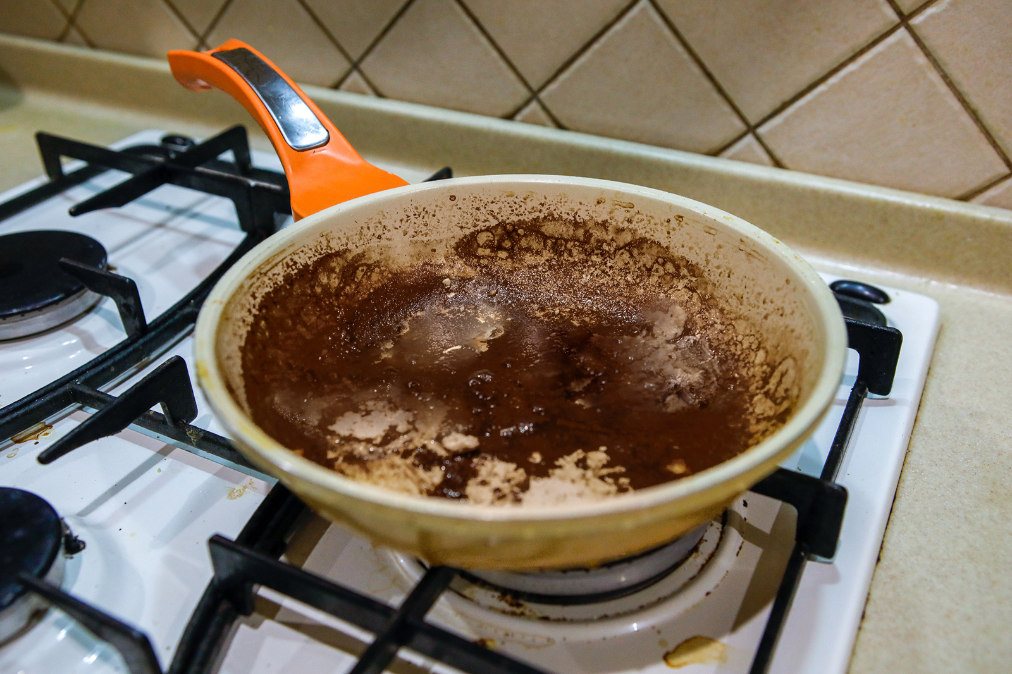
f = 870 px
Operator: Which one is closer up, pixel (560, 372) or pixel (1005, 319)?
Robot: Pixel (560, 372), it seems.
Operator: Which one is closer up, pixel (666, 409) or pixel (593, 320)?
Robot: Pixel (666, 409), it seems.
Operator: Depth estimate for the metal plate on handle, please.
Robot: 47.9 centimeters, roughly.
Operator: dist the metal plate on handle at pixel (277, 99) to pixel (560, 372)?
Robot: That's roughly 22.3 centimeters.
